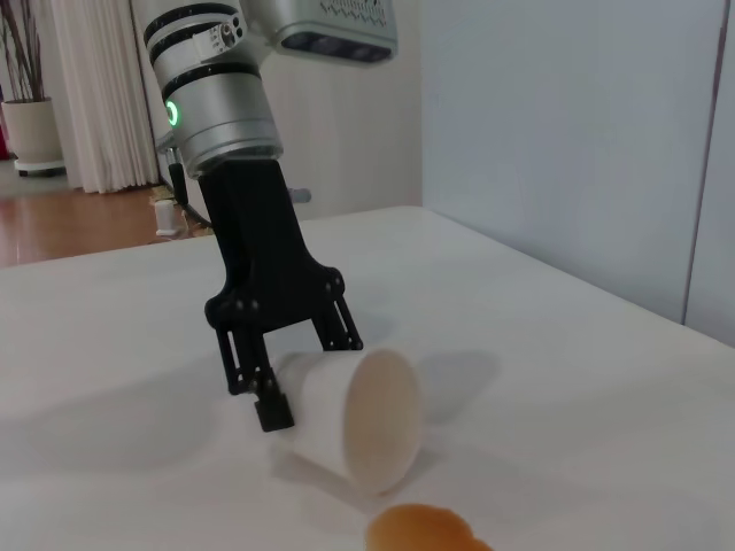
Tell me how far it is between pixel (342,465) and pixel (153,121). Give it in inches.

About 124.1in.

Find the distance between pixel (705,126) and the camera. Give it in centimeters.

About 50.4cm.

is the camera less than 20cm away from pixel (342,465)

No.

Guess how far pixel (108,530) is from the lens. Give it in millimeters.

About 353mm.

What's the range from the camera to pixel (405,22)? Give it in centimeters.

About 99.3cm.

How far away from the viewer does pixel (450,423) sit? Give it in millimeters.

About 430mm.

